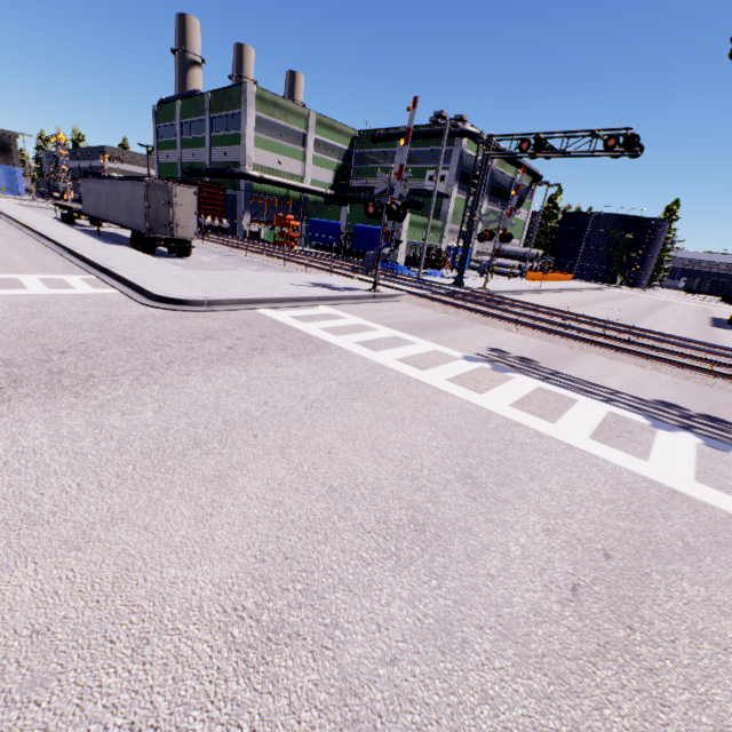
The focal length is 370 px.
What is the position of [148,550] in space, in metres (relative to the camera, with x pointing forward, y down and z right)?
(3.02, 1.52, -1.80)

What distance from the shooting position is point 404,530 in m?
3.63

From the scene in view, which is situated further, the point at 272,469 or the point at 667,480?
the point at 667,480

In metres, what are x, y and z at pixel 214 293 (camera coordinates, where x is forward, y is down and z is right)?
(11.56, -2.29, -4.79)

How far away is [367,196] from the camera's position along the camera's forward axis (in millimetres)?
46000

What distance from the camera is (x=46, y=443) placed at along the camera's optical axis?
410 cm

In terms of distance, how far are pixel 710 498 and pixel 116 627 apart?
22.4 ft

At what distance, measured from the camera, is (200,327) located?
8.90 meters

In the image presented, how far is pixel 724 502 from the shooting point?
4895 mm

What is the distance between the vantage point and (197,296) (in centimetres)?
1066

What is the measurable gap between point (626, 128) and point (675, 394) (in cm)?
1485

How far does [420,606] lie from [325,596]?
753mm

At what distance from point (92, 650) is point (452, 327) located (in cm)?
1217

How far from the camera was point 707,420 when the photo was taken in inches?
306

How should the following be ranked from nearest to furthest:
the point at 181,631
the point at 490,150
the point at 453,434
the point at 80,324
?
the point at 181,631 → the point at 453,434 → the point at 80,324 → the point at 490,150

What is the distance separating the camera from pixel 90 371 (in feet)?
19.4

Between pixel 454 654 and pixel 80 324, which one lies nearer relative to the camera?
pixel 454 654

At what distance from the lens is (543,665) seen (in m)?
2.60

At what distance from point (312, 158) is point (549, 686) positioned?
51.3 meters

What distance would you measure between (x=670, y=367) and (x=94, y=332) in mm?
15639

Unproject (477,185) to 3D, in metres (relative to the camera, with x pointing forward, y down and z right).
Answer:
(22.41, -11.03, 6.83)

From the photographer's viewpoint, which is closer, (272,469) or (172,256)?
(272,469)

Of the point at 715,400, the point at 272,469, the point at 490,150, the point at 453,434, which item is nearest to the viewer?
the point at 272,469
